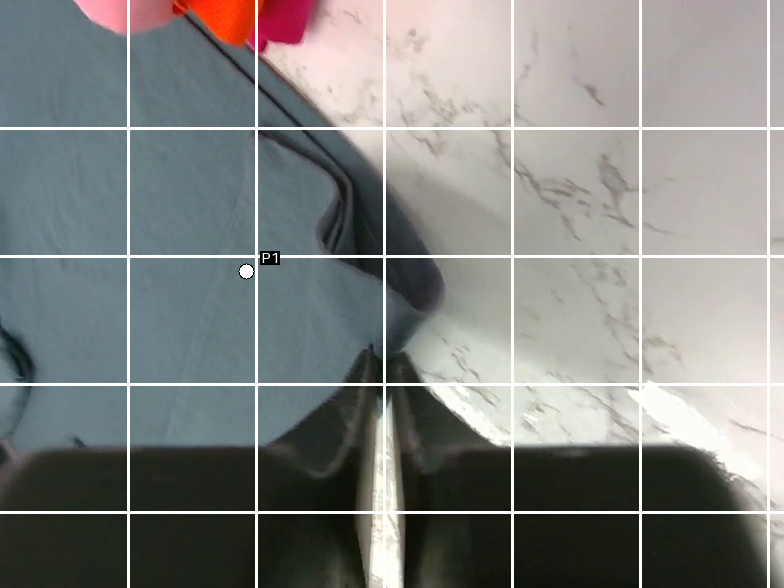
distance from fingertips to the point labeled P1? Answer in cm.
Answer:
about 9.6 centimetres
